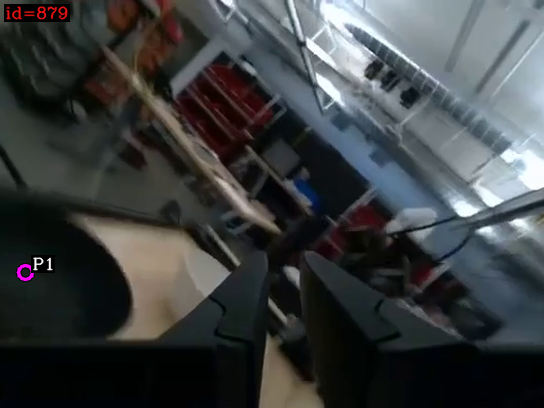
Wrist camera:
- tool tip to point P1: 30 centimeters
